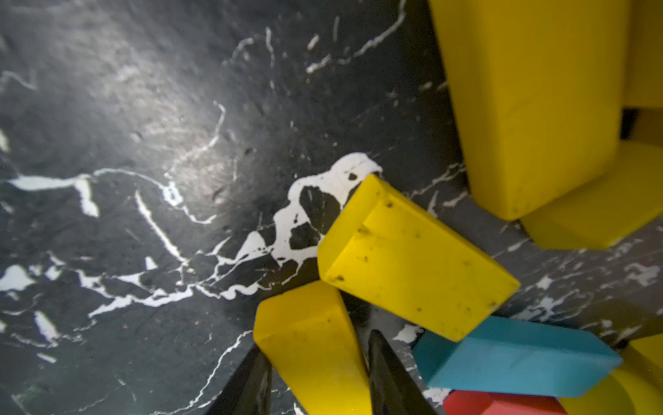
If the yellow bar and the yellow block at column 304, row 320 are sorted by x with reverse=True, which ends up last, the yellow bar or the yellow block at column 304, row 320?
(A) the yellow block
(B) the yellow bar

A

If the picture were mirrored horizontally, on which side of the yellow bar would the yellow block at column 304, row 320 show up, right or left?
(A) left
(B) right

B

